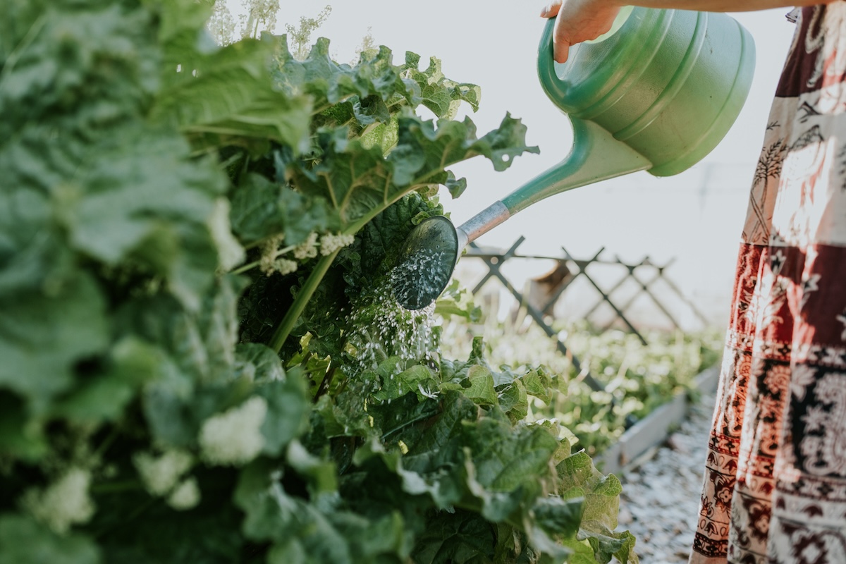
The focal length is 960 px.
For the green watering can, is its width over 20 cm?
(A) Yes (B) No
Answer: A
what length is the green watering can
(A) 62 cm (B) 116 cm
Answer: A
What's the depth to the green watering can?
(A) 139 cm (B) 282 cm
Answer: A
